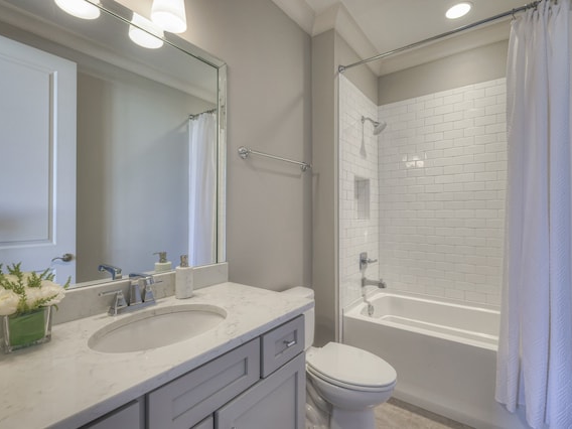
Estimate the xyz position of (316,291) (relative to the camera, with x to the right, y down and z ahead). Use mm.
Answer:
(237, 581, 2130)

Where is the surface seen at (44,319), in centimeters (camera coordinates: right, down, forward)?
(-64, 28, 79)

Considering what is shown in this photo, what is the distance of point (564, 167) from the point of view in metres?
1.32

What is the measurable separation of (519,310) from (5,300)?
6.64 ft

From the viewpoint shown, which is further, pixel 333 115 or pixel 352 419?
pixel 333 115

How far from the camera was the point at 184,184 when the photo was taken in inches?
54.3

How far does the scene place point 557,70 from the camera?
1.36 meters

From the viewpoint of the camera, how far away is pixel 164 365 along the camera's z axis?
2.16 feet

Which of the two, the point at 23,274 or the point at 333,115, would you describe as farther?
the point at 333,115

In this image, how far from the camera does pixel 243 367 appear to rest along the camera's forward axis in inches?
33.4

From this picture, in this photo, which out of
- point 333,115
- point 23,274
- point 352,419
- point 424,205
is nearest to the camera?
point 23,274

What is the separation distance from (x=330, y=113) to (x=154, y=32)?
1.23 m

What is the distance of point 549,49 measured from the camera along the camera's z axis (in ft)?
4.59

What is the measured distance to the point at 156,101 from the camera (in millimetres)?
1280

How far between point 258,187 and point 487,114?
6.54 ft

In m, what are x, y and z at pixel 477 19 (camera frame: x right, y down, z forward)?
(1.44, -1.46, 2.06)

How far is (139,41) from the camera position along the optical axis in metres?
1.21

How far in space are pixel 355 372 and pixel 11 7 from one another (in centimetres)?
191

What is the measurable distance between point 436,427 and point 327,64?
2.48 meters

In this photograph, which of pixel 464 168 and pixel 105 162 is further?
pixel 464 168

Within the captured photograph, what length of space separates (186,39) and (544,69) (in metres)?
1.79

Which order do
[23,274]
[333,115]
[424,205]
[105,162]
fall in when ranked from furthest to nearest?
1. [424,205]
2. [333,115]
3. [105,162]
4. [23,274]

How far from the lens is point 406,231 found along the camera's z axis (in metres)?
2.62
